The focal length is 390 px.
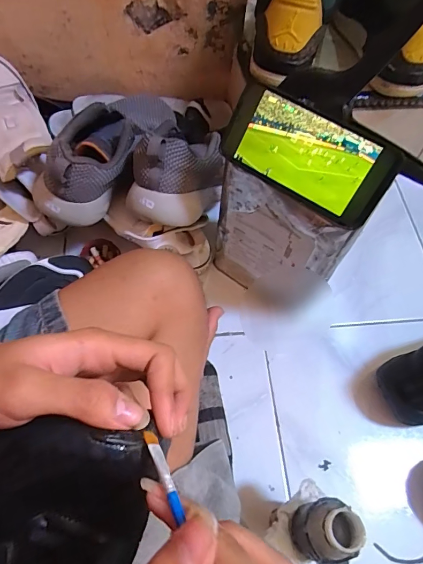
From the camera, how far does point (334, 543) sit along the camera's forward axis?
30.3cm

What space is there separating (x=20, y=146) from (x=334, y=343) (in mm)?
513

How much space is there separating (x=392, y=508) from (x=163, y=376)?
1.391 feet

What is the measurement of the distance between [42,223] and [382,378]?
49.4 cm

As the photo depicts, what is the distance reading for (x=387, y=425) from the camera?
524 millimetres

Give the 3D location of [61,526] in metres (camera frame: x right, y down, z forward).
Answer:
(-0.087, 0.143, 0.227)

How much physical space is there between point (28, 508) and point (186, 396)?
0.107 m

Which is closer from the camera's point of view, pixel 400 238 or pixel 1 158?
pixel 1 158

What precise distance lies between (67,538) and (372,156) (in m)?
0.382

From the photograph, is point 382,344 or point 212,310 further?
point 382,344

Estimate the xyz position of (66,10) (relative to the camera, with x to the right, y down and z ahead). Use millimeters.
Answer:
(-220, -412, 590)

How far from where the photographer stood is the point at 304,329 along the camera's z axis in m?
0.585

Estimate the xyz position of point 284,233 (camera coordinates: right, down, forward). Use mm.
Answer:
(86, -57, 459)

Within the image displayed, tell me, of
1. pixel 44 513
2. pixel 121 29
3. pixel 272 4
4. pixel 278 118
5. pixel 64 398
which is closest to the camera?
pixel 64 398

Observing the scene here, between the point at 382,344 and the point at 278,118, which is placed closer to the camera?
the point at 278,118

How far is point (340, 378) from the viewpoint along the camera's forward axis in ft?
1.817

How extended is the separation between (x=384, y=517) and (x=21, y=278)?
53.8cm

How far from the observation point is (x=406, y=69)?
56.1cm

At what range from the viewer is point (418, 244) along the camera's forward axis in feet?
2.222

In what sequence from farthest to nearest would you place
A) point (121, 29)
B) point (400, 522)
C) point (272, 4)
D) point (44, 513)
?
point (121, 29) > point (272, 4) > point (400, 522) > point (44, 513)

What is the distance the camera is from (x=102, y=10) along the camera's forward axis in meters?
0.599

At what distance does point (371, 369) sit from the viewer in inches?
21.98

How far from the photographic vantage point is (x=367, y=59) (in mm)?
354
